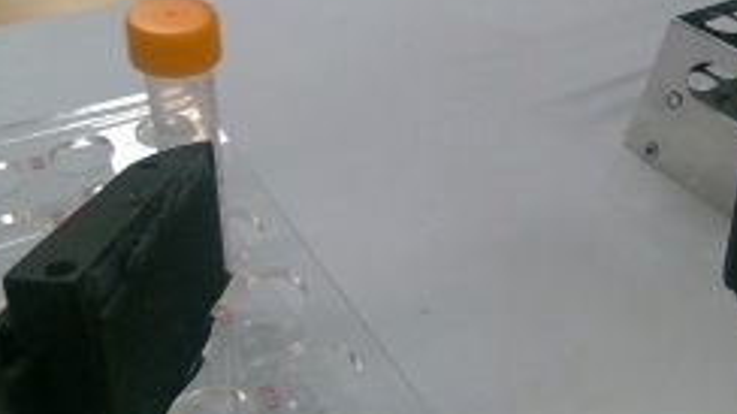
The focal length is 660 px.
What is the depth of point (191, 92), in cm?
15.5
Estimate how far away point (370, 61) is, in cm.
38.1
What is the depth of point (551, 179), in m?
0.315
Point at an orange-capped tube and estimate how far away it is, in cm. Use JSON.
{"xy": [173, 25], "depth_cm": 14.8}
